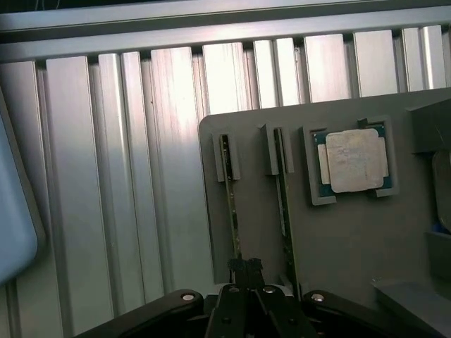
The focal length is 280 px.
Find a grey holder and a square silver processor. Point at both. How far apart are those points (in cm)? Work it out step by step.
Grey holder: pixel (338, 239), depth: about 20.8 cm
Square silver processor: pixel (354, 160), depth: about 19.6 cm
Offset across the image: about 5.9 cm
Depth offset = 20.8 - 19.6 = 1.2 cm
Straight-line distance = sqrt(offset across the image^2 + depth offset^2) = sqrt(5.9^2 + 1.2^2) = 6.0 cm
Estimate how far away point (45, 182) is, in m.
0.21
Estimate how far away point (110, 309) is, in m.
0.21
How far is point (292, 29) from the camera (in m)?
0.22
